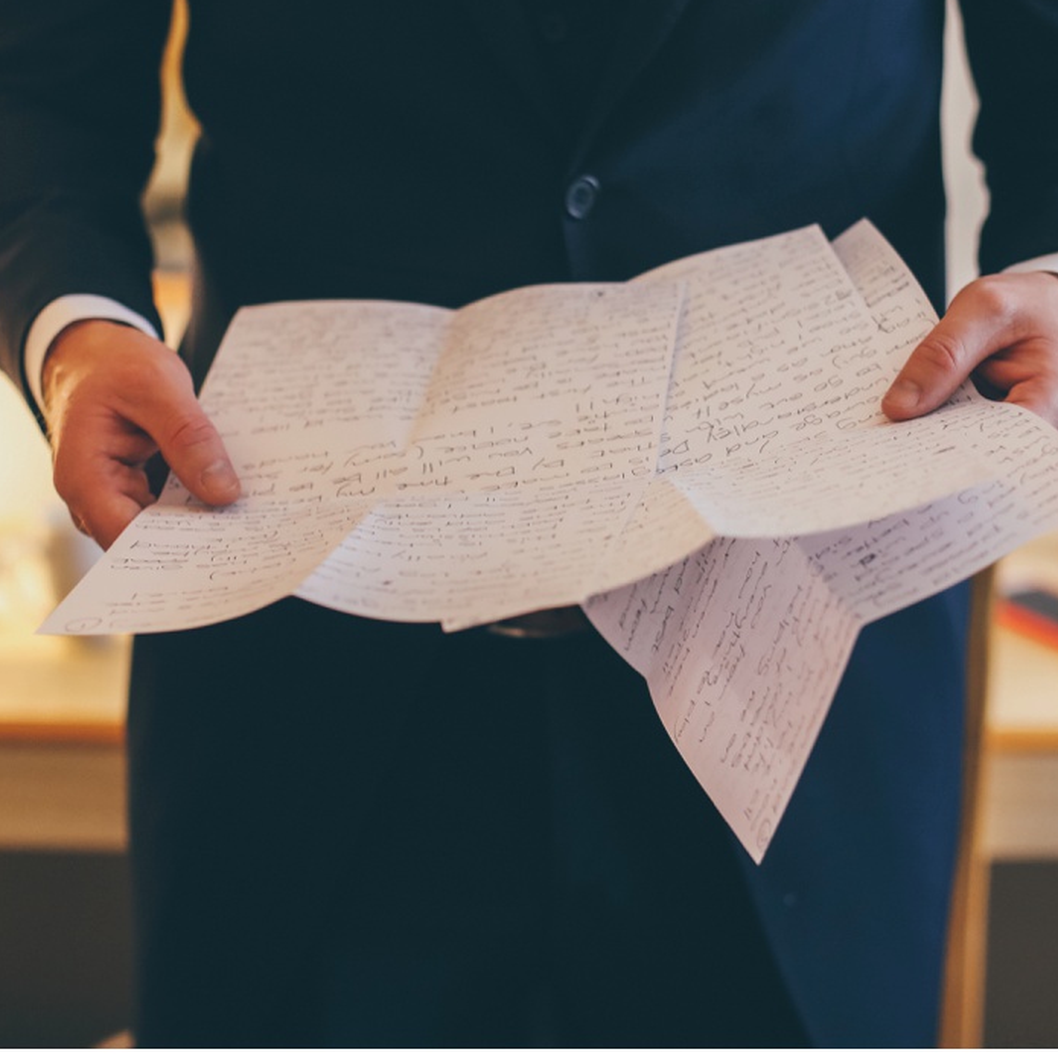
Question: Looking at this photo, what's the depth of the handwritten paper seen at [614, 484] (centimetres)? Leave out the unit.
Answer: 66.2

Question: I'd like the distance from the camera to the white shirt cuff seen at [67, 318]. (in centimetres) Leave out the unit.
Answer: 76.7

Question: Find the real distance, not the image one, between the white shirt cuff seen at [67, 318] and the handwritten paper seen at [614, 484]. (in centimetres) Leave out the unit.
Answer: 30.5

Question: Say the depth of the spot at pixel [688, 124]. (in centimetres) Leave out the unit.
Answer: 78.9

Question: How far is the spot at pixel [842, 143] from me, looking through this camera (centimetres)? Leave out the unit.
Answer: 81.7

Question: depth of the spot at pixel [783, 15]
(in centimetres) Leave out the unit.
Answer: 79.2

Question: Is the camera more than 30 cm away from the spot at pixel [666, 98]?
Answer: yes

